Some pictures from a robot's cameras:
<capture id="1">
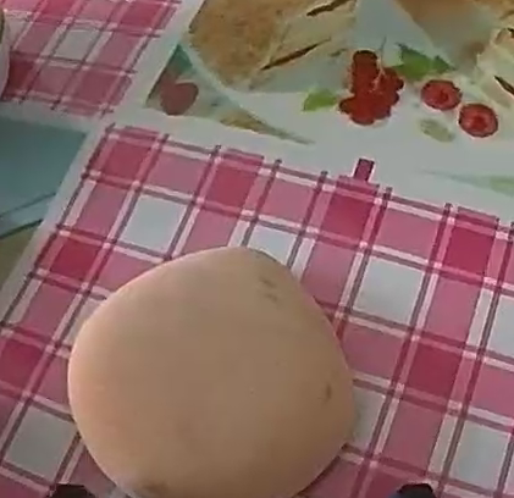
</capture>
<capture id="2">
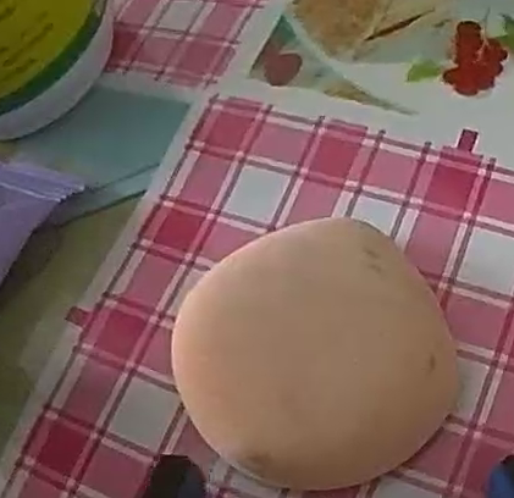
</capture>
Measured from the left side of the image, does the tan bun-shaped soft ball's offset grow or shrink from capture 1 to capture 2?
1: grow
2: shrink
1
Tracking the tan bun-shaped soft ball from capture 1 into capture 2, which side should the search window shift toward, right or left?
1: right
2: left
1
